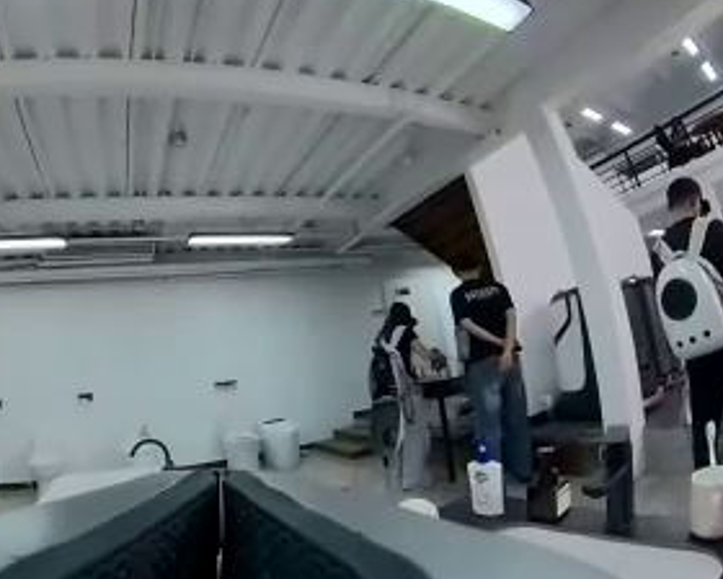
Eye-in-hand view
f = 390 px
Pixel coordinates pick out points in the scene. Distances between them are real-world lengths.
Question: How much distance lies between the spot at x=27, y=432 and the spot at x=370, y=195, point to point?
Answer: 4.80 m or so.

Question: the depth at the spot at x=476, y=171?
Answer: About 3.67 m from the camera.

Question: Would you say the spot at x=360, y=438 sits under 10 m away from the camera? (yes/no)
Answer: Yes.

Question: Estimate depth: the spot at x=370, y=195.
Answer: Roughly 4.44 m.

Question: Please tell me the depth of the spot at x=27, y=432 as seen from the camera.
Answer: 3.15 m from the camera.

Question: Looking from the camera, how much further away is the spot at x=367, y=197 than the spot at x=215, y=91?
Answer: 2.53 m farther.

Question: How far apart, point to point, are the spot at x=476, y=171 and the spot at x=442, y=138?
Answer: approx 0.43 m

